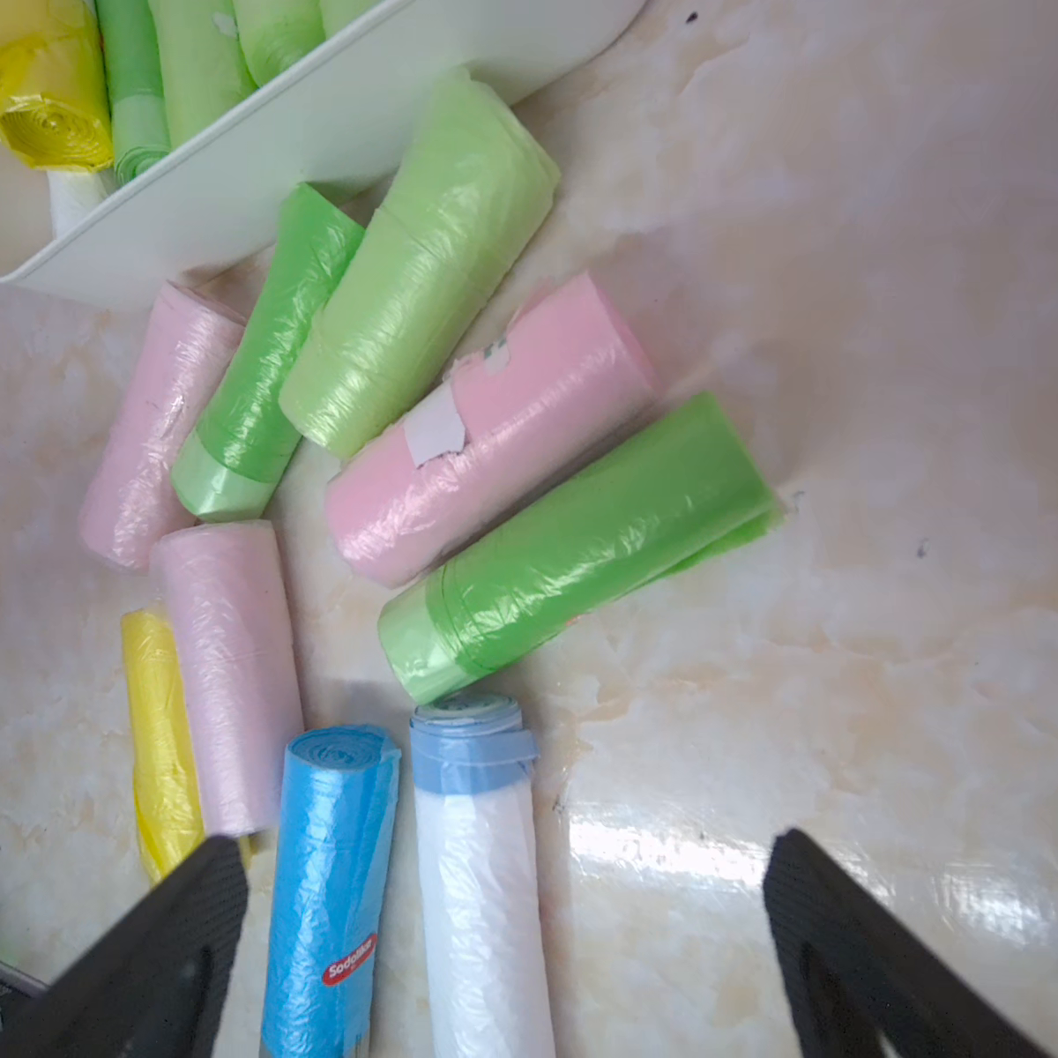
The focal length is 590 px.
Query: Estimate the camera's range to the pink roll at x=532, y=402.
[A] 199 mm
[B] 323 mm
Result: A
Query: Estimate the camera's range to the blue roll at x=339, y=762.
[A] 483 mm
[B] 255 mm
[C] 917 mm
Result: B
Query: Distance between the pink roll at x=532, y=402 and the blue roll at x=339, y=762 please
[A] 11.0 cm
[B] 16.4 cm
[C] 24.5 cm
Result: B
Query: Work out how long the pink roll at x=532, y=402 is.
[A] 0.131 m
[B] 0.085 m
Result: A
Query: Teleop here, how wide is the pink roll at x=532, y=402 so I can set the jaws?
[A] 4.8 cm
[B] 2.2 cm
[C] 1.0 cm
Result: A
